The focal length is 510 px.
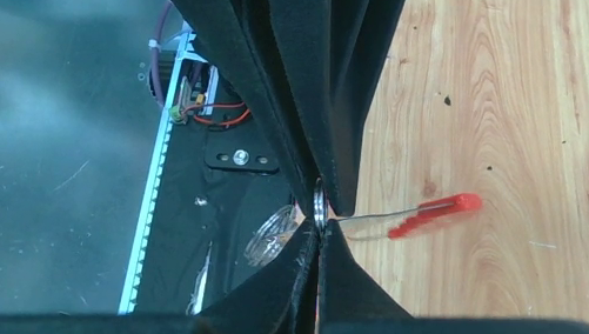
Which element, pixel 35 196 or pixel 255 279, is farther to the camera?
pixel 35 196

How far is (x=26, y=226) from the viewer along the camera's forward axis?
0.459 meters

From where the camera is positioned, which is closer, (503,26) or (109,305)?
(109,305)

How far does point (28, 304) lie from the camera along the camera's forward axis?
435 mm

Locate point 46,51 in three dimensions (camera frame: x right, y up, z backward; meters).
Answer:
(-0.245, 0.115, -0.524)

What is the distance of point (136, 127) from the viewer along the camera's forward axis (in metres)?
0.483

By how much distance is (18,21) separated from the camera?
0.541 meters

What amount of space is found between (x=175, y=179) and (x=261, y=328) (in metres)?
0.400

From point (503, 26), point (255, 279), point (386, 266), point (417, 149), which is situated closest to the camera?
point (255, 279)

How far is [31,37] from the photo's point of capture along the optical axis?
0.532 metres

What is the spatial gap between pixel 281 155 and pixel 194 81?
1.228ft

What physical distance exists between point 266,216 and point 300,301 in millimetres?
354

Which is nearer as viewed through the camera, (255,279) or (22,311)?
(255,279)

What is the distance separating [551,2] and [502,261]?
27.3cm

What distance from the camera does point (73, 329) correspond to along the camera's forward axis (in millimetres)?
34

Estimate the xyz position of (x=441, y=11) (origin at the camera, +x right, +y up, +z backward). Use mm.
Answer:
(149, 157, -497)

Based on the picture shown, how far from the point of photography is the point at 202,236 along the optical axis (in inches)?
17.27

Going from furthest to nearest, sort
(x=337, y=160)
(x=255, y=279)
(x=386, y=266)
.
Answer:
(x=386, y=266)
(x=337, y=160)
(x=255, y=279)

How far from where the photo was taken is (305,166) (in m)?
0.142

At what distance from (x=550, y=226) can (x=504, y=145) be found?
0.266 ft

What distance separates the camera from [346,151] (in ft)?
0.468

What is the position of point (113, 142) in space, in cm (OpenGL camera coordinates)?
(-16.4, 2.2, -48.0)

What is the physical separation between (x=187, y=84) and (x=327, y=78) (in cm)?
39.2
